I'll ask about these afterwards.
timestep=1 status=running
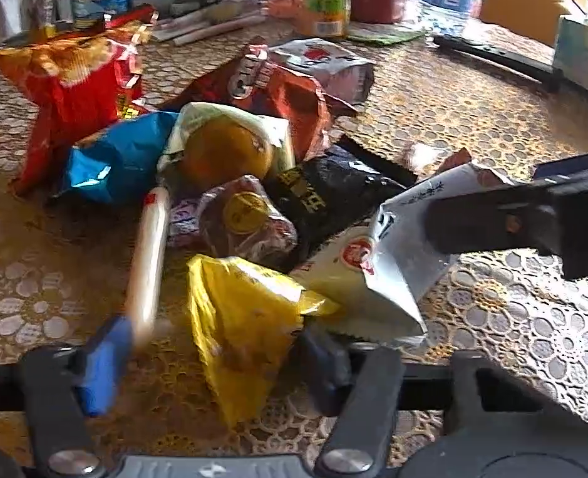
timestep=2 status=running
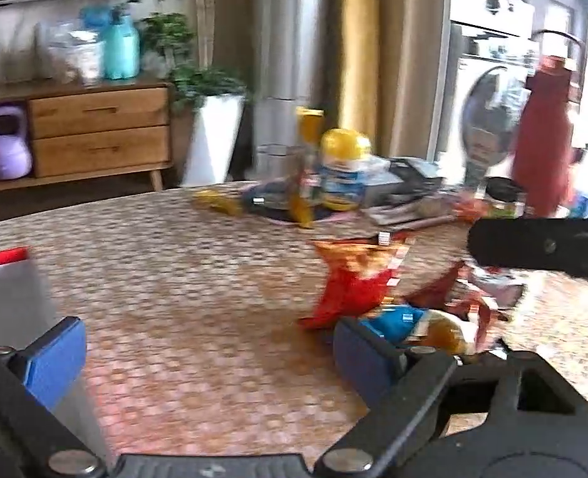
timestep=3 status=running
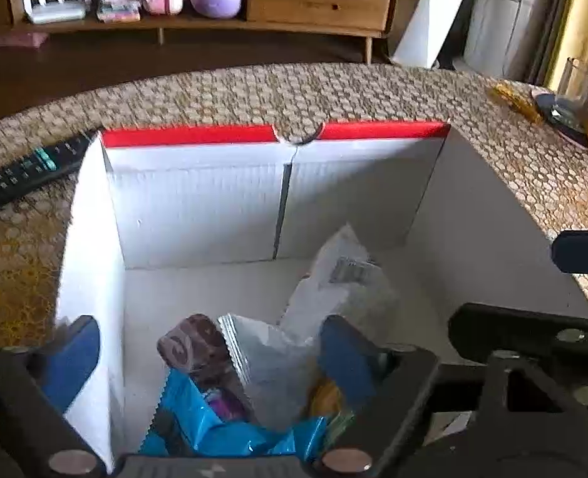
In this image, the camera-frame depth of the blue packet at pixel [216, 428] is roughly 181 millimeters.
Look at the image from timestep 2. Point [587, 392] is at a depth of 368 millimeters.
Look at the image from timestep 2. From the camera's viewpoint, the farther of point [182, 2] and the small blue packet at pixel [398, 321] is point [182, 2].
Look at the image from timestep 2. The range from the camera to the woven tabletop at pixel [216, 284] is 483 millimeters.
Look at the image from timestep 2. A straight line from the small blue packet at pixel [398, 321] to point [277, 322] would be 117 millimeters long.
